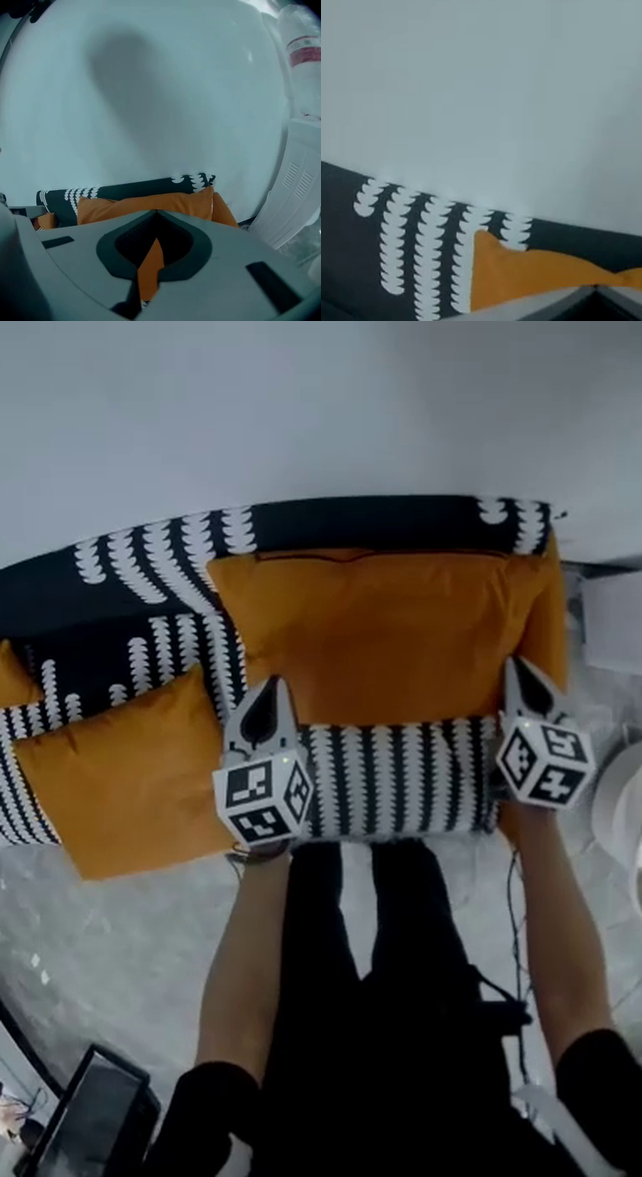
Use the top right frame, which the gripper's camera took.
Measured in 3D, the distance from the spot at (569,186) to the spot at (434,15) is 32.2 centimetres.
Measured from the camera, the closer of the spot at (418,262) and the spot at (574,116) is the spot at (574,116).
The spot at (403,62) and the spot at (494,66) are 14.3 centimetres apart.
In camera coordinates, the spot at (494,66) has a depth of 29.9 centimetres.
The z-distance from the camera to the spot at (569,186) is 31.0 centimetres.
